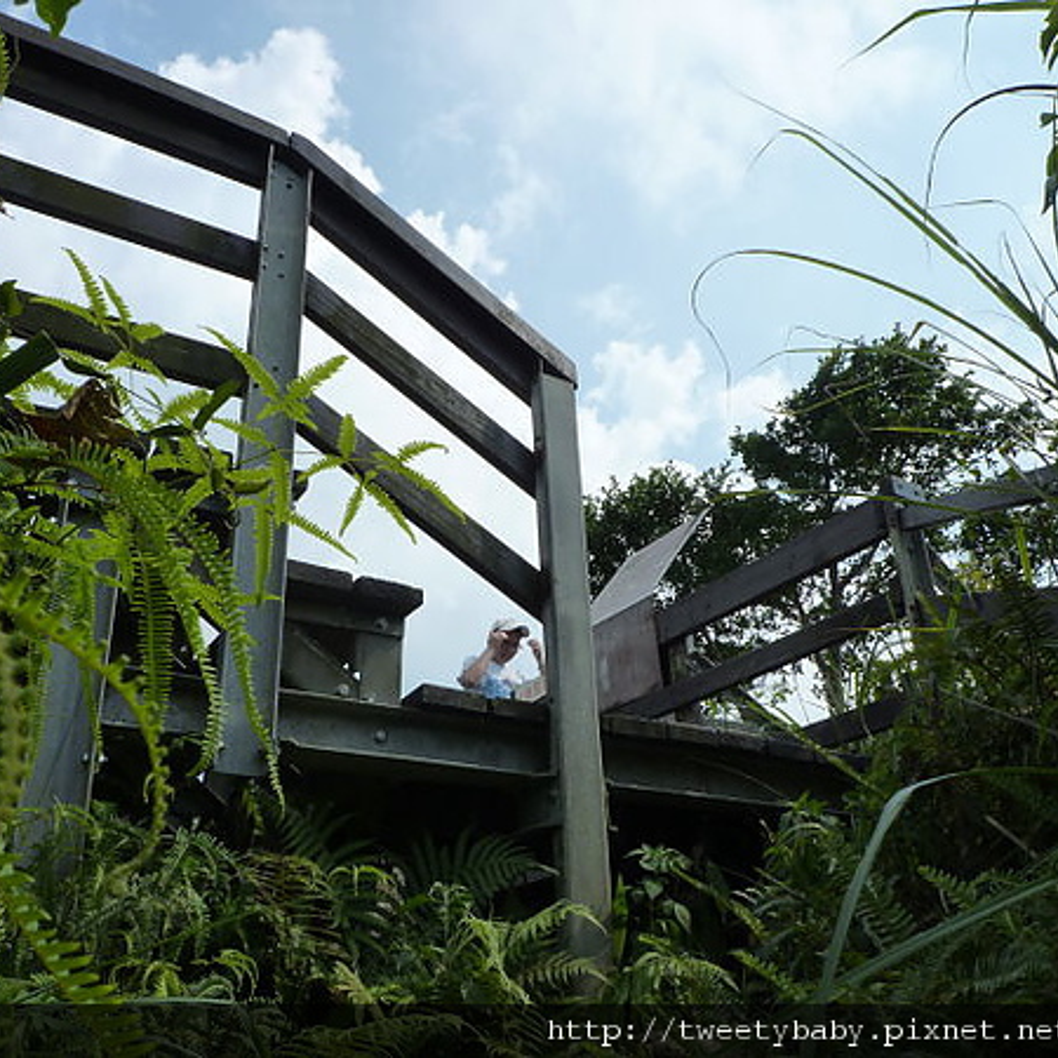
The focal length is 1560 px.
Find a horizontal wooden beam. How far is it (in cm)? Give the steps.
Position in the image: (426, 278)
Edge pixels: (292, 146), (572, 379)
Size in the image = sqrt((572 - 292)^2 + (379 - 146)^2) = 364 px
True size: about 89.0 cm
Depth = focal length * true size / size in the image = 1560 * 89.0 / 364 = 381.4 cm
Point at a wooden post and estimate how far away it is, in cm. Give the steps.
Position in the image: (280, 436)
Edge pixels: (243, 774), (285, 163)
Size in the image = sqrt((285 - 243)^2 + (774 - 163)^2) = 612 px
True size: about 133.5 cm
Depth = focal length * true size / size in the image = 1560 * 133.5 / 612 = 340.3 cm
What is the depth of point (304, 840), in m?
2.966
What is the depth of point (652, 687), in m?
5.191
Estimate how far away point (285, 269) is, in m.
3.486
